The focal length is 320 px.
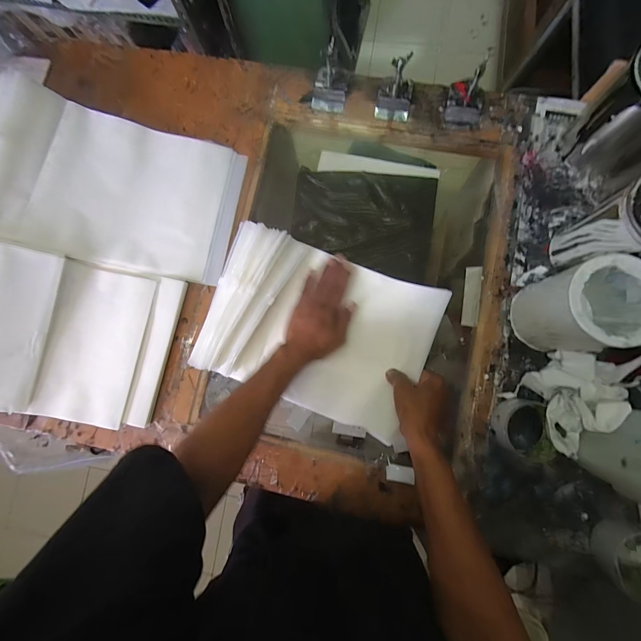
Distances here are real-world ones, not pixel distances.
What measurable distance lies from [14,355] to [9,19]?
1.78 m

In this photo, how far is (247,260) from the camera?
501 mm

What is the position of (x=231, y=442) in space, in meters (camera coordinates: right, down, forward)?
(-0.108, 0.148, 0.389)

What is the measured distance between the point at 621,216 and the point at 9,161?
0.86 meters

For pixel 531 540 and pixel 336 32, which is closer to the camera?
pixel 531 540

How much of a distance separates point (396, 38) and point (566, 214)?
54.04 inches

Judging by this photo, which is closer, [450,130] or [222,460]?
[222,460]

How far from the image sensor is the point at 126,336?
1.747ft

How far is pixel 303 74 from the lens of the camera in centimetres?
59.5

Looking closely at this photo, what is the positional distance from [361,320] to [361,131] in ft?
1.14

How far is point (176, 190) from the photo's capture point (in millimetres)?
575

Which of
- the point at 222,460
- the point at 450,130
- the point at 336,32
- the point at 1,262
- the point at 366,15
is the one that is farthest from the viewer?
the point at 366,15

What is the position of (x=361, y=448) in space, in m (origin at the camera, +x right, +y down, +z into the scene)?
(0.065, 0.205, 0.517)

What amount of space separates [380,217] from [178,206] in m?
0.36

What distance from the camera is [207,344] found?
0.51 m

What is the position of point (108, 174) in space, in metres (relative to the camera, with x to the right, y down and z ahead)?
(-0.365, -0.251, 0.553)

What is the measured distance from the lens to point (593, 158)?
51.7 centimetres

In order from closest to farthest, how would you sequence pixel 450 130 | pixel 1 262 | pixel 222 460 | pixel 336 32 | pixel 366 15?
pixel 222 460 → pixel 1 262 → pixel 450 130 → pixel 336 32 → pixel 366 15

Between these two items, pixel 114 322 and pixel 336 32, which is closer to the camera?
pixel 114 322

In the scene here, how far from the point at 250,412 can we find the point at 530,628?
4.575 feet

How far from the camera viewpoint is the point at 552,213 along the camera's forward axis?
531 mm

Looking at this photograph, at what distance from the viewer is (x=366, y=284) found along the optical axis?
53.0 cm

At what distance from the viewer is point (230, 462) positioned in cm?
38.8
